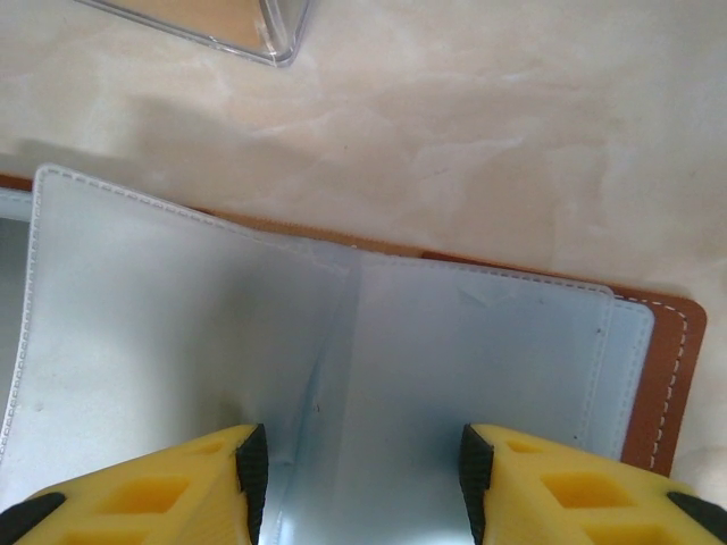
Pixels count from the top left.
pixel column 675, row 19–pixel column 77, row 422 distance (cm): 14
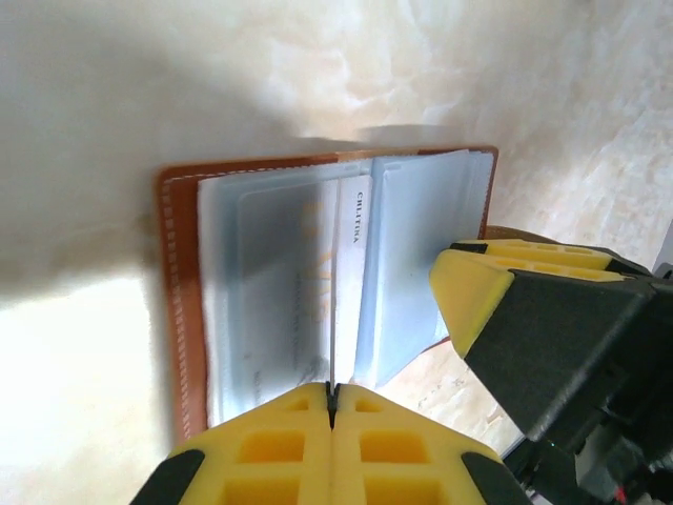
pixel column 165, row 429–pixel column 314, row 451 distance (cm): 9
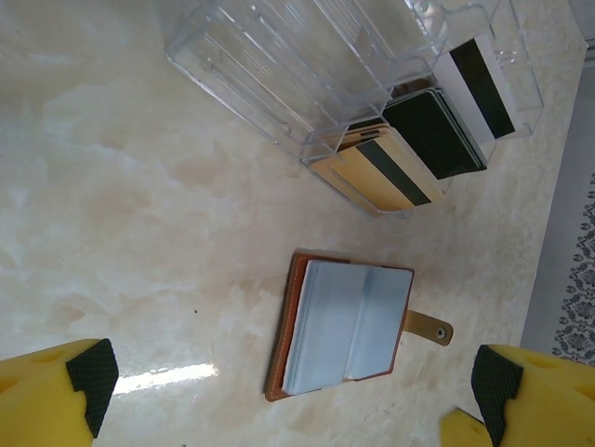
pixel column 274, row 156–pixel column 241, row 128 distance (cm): 3
